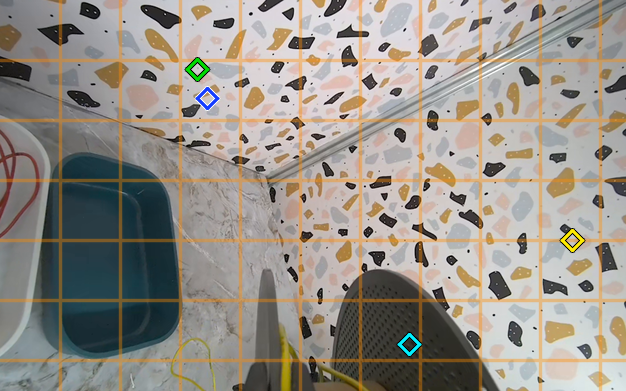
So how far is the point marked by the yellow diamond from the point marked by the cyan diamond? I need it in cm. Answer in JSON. {"estimate_cm": 76.7}
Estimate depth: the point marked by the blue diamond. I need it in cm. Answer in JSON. {"estimate_cm": 56.5}
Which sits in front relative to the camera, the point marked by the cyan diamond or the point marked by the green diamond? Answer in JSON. {"estimate": "point marked by the cyan diamond"}
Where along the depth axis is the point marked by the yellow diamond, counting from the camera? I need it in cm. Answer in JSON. {"estimate_cm": 69.8}
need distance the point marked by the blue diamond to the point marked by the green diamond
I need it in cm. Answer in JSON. {"estimate_cm": 7.4}
